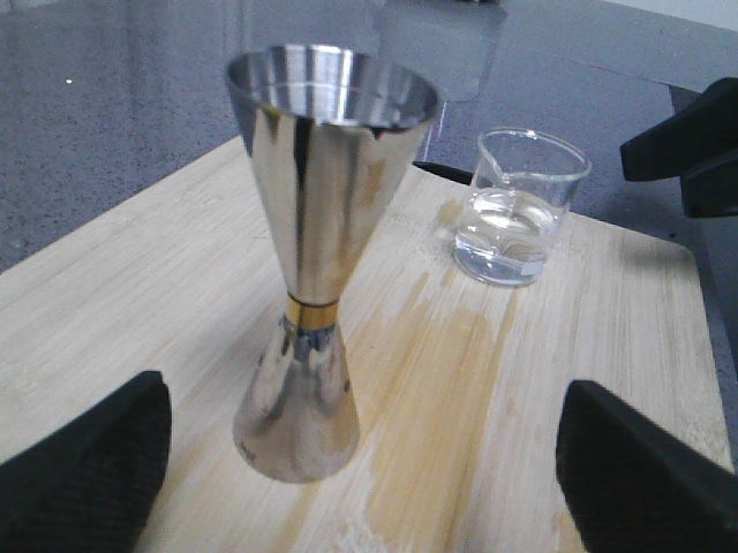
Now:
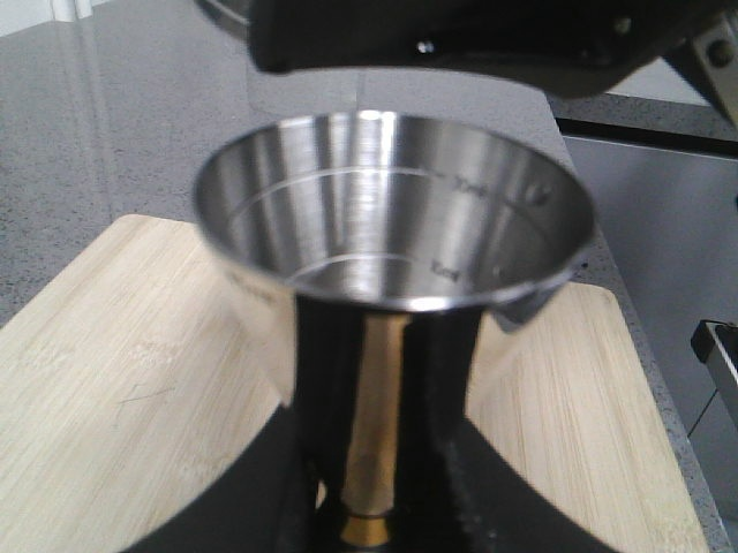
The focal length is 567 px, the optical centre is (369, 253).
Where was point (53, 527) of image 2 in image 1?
[198, 298]
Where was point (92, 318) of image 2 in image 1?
[237, 181]
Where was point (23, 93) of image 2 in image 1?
[194, 25]
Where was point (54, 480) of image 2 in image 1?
[202, 272]
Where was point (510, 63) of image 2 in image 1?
moved
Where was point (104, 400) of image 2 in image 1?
[241, 233]
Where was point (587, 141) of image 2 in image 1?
hidden
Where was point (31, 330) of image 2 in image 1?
[192, 179]
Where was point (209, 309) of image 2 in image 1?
hidden
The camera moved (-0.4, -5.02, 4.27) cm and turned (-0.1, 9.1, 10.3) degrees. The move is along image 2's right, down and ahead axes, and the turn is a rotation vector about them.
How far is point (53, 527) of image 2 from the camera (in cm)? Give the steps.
Match in image 1: (198, 298)
Lens distortion: small
Corrected for the turn = (198, 298) rotated by (0.1, -9.1, -10.3) degrees = (106, 340)
Parallax in y = 340 - 527 = -187 px
Pixels from centre = 340 - 253 = 87 px
Depth = (focal length * move down - pixels from centre * move ahead) / parallax = (567 * (-5.02) - 87 * 4.27) / (-187) = (-2846.34 - 371.49) / (-187) = -3217.83 / (-187) = 17.2 cm
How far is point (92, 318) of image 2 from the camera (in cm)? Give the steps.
Match in image 1: (237, 181)
Lens distortion: small
Corrected for the turn = (237, 181) rotated by (0.1, -9.1, -10.3) degrees = (126, 211)
Parallax in y = 211 - 318 = -107 px
Pixels from centre = 211 - 253 = -42 px
Depth = (focal length * move down - pixels from centre * move ahead) / parallax = (567 * (-5.02) - (-42) * 4.27) / (-107) = (-2846.34 - (-179.34)) / (-107) = -2667 / (-107) = 24.9 cm
